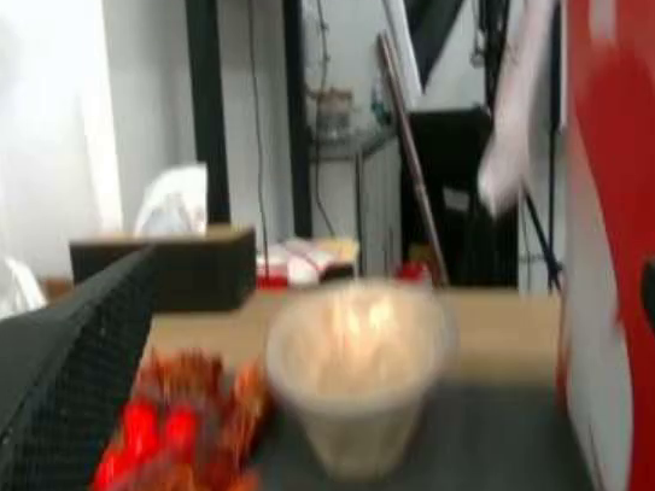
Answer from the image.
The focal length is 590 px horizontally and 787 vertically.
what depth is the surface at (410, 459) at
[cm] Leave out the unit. 44.0
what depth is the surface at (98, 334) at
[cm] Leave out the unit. 9.6
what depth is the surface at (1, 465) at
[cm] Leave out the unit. 7.1
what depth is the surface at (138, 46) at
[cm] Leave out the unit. 93.4
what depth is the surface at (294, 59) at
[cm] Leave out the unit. 144.6
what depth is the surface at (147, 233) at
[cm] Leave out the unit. 82.0
